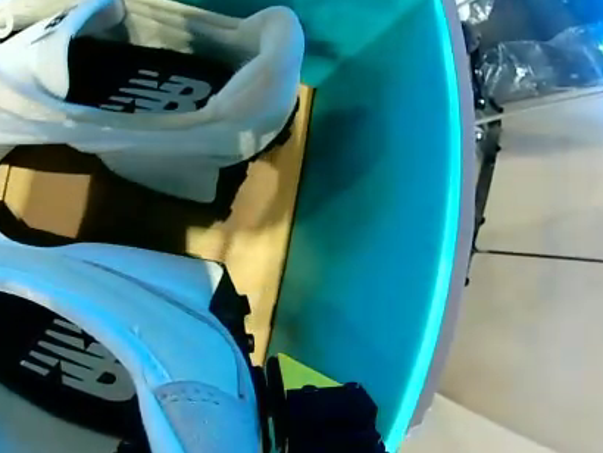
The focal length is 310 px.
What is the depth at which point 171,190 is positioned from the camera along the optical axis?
0.602 ft

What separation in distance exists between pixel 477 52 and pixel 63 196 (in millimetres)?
2236

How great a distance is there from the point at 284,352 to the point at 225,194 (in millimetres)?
113

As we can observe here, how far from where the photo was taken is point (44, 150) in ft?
0.499

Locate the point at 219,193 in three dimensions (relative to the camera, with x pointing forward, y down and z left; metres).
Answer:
(0.198, -0.022, 0.053)

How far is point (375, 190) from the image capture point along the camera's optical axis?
0.150 metres

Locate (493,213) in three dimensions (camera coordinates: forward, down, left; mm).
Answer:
(1373, -70, -988)

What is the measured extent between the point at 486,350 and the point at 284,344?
125.0cm

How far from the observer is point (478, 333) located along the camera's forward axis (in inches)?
45.09

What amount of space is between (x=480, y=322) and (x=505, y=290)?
17.8cm

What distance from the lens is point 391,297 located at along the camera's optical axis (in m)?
0.124

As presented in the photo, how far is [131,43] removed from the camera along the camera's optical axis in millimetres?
137

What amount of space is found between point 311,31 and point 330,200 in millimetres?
109

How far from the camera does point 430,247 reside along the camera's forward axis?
11.2 cm

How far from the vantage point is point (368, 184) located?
0.156 metres

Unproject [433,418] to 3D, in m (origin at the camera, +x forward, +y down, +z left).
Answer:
(1.095, 0.822, -0.617)

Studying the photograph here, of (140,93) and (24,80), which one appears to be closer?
(24,80)

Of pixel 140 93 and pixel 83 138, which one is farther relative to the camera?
pixel 140 93

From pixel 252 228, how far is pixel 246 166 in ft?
0.141

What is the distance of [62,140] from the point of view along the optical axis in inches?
3.92

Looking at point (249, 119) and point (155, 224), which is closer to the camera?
point (249, 119)

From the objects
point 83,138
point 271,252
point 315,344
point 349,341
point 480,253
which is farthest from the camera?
point 480,253

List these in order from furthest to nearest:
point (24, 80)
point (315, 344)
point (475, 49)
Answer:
point (475, 49) → point (315, 344) → point (24, 80)
